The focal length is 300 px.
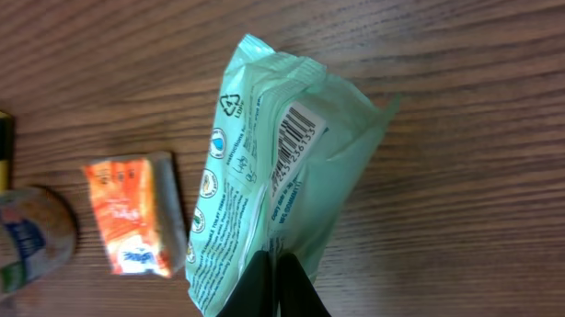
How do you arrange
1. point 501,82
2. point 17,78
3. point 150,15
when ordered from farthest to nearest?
point 17,78 → point 150,15 → point 501,82

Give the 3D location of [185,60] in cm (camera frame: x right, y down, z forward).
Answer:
(-5.7, -5.8, 17.5)

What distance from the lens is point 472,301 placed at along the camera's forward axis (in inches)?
6.53

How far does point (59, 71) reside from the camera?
197 millimetres

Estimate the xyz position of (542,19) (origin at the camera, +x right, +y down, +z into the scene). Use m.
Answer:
(0.116, -0.062, 0.133)

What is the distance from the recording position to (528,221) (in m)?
0.151

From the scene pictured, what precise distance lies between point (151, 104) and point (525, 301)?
241 mm

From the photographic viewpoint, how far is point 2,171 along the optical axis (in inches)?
8.56

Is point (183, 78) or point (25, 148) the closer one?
point (183, 78)

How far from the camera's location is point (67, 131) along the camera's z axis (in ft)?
0.676

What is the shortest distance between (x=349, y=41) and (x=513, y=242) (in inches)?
5.29

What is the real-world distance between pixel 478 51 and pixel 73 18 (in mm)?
234

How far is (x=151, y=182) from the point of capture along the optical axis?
168 millimetres

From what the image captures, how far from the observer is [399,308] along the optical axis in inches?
6.94

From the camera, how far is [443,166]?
15.5 centimetres

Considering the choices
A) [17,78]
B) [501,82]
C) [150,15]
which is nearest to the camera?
[501,82]

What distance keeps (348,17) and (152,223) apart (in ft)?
0.507

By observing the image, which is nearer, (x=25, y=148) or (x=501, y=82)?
(x=501, y=82)

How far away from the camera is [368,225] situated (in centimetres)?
17.1

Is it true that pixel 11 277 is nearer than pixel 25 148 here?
Yes

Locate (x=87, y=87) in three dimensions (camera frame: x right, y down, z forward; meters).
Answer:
(-0.129, -0.047, 0.195)

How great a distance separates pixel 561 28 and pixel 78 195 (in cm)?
29.8

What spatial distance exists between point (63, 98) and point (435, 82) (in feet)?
0.764
